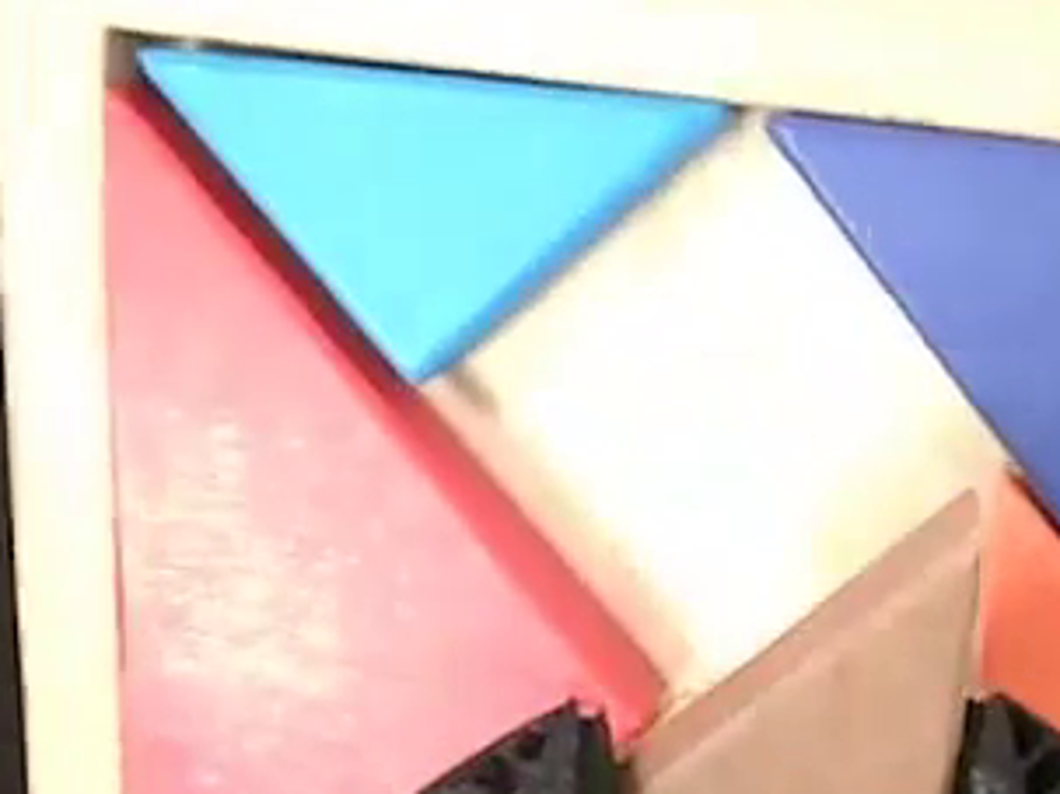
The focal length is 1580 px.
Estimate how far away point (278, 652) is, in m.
0.148
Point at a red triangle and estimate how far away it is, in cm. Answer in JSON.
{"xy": [285, 578], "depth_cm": 14.6}
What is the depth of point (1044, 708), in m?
0.139
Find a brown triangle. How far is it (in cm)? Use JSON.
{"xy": [827, 788], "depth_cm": 11.8}
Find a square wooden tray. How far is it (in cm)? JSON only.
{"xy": [792, 29], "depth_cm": 12.9}
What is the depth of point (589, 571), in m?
0.146
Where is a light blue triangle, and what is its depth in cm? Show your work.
Position in the image: (446, 169)
Endpoints: (405, 375), (437, 76)
Size in pixels = sqrt((437 - 405)^2 + (375 - 76)^2) = 301 px
Physical size: about 2.5 cm
Depth = focal length * physical size / size in pixels = 1580 * 2.5 / 301 = 13.1 cm
